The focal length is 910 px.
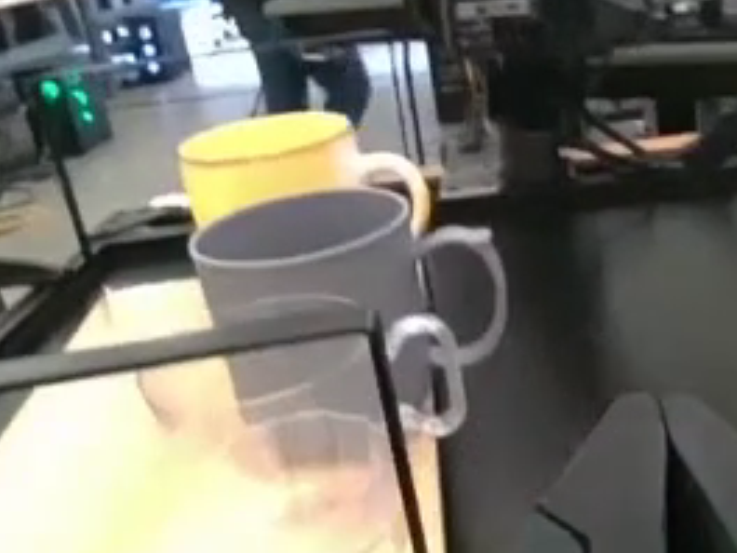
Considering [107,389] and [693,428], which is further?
[107,389]

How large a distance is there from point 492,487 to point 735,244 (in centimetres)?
29.9

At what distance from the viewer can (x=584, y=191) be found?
0.73 m

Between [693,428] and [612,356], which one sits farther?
[612,356]

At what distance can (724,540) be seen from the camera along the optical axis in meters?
0.07

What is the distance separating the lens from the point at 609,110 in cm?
105.5

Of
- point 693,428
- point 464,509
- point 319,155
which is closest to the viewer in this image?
point 693,428

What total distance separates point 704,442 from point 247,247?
338 mm

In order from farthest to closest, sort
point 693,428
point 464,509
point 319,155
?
point 319,155 → point 464,509 → point 693,428

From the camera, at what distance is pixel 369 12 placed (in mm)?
1179

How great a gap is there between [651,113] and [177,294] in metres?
0.65

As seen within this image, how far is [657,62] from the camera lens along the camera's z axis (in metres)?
0.99

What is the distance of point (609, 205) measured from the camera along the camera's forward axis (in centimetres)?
71.5

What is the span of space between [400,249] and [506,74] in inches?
15.24

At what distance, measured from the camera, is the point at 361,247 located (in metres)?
0.36

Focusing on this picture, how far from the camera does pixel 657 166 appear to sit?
2.391 ft

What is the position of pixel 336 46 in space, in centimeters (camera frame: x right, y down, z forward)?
(-3.7, -30.7, 124.6)

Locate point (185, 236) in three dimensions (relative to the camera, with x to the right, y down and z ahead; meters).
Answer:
(-0.144, -0.033, 0.792)

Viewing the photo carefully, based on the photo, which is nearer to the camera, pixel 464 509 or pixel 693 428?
pixel 693 428

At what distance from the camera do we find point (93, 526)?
1.231ft

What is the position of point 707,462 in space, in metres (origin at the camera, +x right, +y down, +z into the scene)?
(0.031, 0.017, 0.080)

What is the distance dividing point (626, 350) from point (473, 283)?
146 millimetres

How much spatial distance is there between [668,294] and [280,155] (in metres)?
0.26
